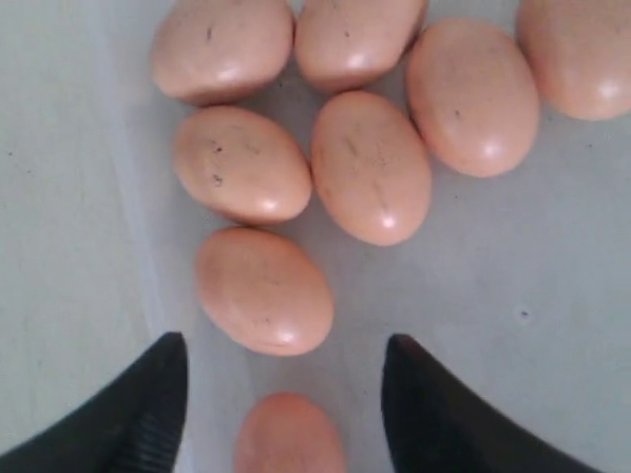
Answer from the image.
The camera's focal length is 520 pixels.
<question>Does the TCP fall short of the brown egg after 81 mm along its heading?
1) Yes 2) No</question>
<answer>2)</answer>
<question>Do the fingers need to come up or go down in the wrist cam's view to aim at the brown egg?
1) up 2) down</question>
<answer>2)</answer>
